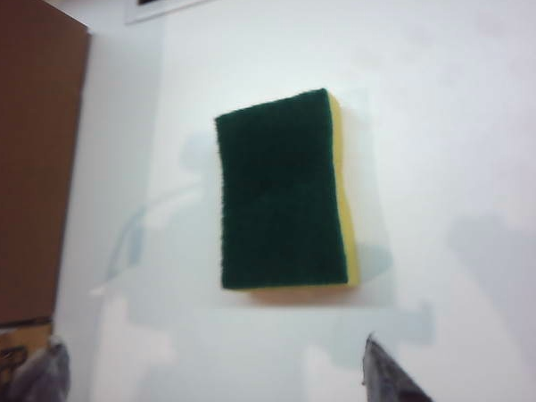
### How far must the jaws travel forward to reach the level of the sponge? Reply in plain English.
Ignoring sideways offset, the sponge is ahead of the fingertips along the gripper's pointing direction by 4.6 inches.

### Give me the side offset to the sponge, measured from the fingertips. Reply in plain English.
For the fingers to line up with the sponge, the hand should shift 0.9 inches to the right.

